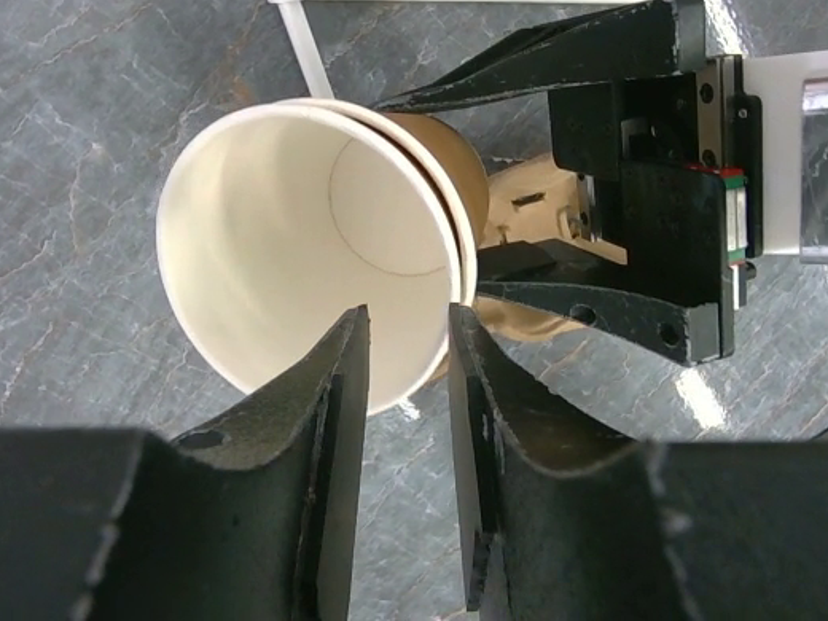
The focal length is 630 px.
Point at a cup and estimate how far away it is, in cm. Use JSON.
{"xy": [306, 210], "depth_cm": 21.2}
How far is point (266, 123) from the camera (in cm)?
16.6
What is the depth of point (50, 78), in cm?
32.8
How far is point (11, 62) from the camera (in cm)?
32.3
